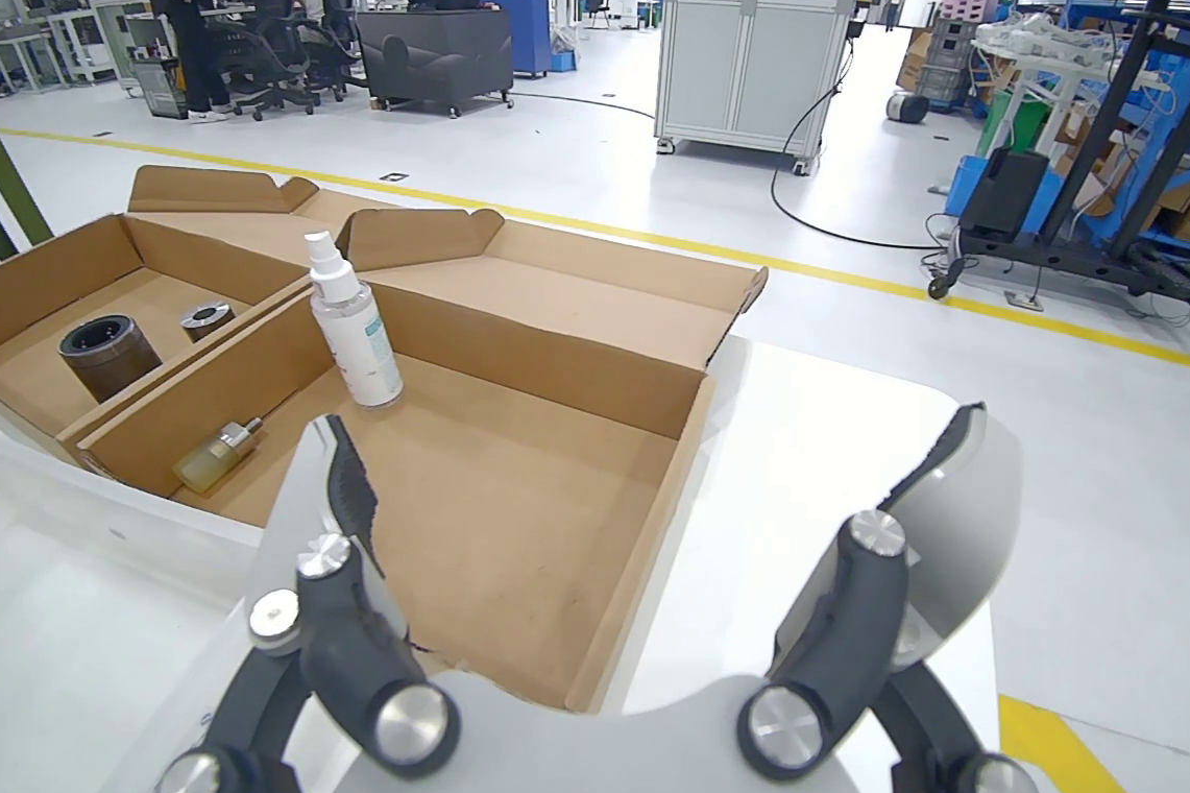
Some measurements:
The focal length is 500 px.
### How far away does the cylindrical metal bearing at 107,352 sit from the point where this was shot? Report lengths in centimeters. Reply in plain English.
Measured from the camera, the cylindrical metal bearing at 107,352 is 33.5 centimeters away.

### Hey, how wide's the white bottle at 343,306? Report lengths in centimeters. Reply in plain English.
In reality, the white bottle at 343,306 is 3.9 centimeters wide.

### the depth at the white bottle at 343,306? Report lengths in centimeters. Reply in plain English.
In camera coordinates, the white bottle at 343,306 has a depth of 32.8 centimeters.

